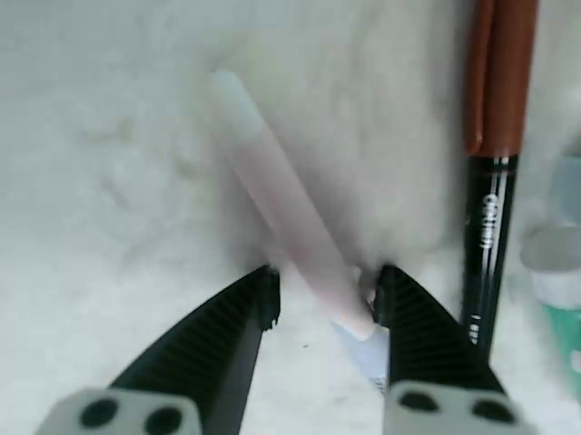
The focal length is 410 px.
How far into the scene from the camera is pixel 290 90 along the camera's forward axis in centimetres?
11.7

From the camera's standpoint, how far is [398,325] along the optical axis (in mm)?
110

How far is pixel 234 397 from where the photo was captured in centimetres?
9.7

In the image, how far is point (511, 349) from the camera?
0.16 meters

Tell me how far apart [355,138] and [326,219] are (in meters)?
0.03

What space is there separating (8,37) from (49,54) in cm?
1.1

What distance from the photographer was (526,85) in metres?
0.12

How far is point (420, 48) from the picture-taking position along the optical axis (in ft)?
0.38

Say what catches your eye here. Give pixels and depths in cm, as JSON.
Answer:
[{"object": "pale pink pen", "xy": [282, 200], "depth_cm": 12.7}, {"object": "brown-and-black pen", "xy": [495, 136], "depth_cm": 12.0}]

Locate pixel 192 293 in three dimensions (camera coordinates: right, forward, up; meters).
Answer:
(-0.037, 0.142, -0.026)

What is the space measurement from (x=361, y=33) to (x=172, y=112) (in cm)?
5.7

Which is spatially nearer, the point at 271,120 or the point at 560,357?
the point at 271,120

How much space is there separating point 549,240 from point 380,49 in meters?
0.09

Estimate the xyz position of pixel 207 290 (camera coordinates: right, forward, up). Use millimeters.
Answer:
(-32, 142, -25)

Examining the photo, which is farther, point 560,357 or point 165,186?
point 560,357

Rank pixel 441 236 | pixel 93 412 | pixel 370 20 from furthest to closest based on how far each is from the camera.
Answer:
1. pixel 441 236
2. pixel 370 20
3. pixel 93 412

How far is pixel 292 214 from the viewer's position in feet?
0.42

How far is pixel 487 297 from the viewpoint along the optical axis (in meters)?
0.14
